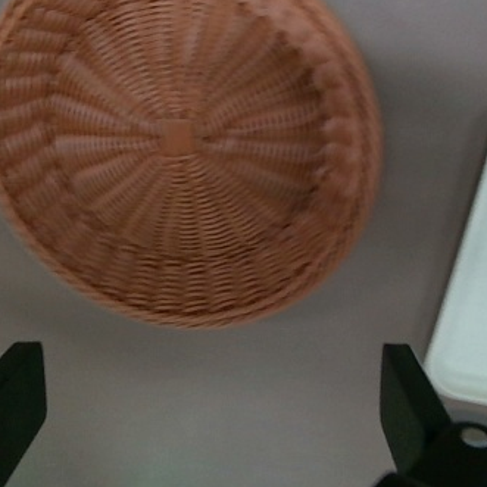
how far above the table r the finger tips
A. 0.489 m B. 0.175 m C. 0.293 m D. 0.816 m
C. 0.293 m
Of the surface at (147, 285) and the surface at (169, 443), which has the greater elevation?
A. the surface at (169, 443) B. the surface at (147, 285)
B. the surface at (147, 285)
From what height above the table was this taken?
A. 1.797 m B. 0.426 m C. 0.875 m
B. 0.426 m
